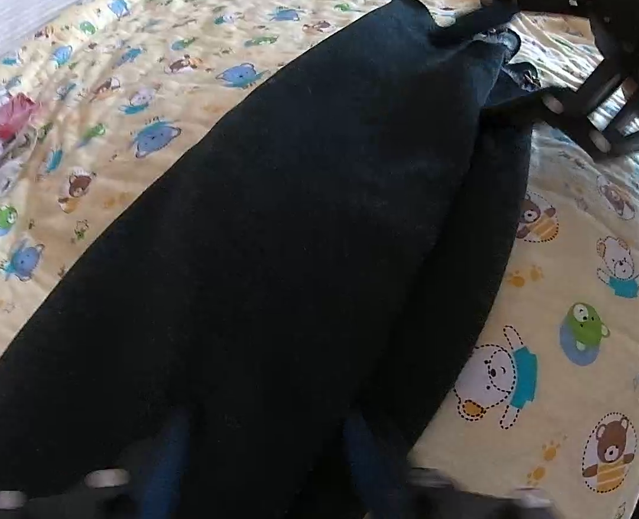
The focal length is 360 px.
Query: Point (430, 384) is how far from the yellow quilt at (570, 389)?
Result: It comes to 0.059 m.
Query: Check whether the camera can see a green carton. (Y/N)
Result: N.
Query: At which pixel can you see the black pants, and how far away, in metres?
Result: (263, 247), 0.120 m
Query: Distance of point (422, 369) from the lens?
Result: I'd say 0.110 m.
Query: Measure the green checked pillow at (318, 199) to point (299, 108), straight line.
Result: I can't find the green checked pillow in this picture.
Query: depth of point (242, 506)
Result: 0.087 m, roughly.
